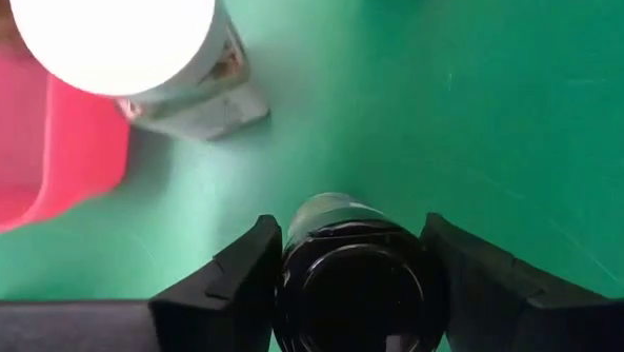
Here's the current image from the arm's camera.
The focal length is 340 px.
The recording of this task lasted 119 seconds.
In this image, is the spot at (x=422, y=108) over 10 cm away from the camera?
yes

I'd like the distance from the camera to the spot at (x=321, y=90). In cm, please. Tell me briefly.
Roughly 19 cm from the viewpoint.

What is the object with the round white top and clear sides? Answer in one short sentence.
It is a clear jar with a white lid.

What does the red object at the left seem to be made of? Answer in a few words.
Smooth, hard plastic

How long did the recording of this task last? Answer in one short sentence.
The recording lasted 119 seconds.

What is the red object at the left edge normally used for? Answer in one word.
Storage

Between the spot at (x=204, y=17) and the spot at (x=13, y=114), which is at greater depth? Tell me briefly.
My answer is the spot at (x=13, y=114).

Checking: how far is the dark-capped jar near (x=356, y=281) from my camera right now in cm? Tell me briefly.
It's about 8 cm away.

